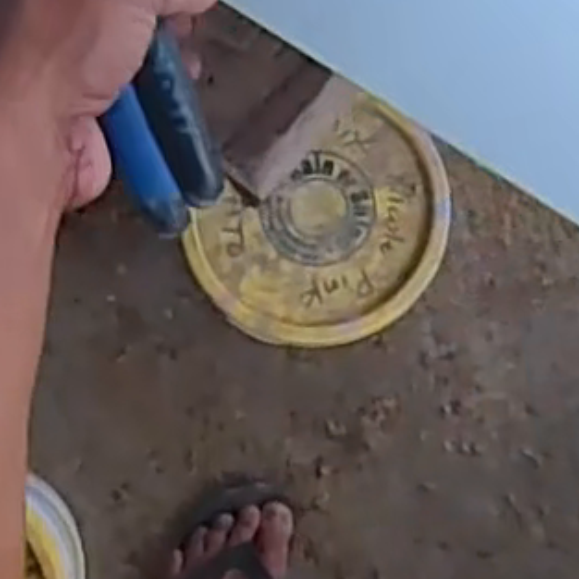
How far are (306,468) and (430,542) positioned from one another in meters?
0.129

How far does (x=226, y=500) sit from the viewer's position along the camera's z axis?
3.484 feet

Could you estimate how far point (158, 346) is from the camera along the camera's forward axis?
1085 millimetres

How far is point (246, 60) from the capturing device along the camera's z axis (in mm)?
527

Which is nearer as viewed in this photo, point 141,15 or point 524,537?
point 141,15

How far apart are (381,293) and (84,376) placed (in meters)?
0.322

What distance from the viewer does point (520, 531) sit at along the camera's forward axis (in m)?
1.085

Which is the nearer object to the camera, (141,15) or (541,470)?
(141,15)

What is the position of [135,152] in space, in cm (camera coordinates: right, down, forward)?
(-5.7, -5.1, 44.0)

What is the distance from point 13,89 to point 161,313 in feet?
2.425

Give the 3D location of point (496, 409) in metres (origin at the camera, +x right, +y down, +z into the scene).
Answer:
(0.184, 0.107, 1.086)

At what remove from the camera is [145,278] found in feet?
3.566

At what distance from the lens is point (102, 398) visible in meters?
1.077

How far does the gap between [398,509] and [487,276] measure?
0.734 ft

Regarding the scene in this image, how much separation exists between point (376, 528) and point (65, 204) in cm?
76.2

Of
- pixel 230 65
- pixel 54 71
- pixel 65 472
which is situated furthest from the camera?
pixel 65 472

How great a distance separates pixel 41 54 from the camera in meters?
0.359

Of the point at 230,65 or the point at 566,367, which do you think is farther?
the point at 566,367

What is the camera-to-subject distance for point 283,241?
35.32 inches

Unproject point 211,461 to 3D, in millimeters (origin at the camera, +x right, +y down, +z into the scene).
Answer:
(-71, 156, 1091)

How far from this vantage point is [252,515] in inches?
41.55

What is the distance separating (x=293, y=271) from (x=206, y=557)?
292mm

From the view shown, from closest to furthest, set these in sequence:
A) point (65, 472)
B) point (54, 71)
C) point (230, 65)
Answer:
point (54, 71), point (230, 65), point (65, 472)
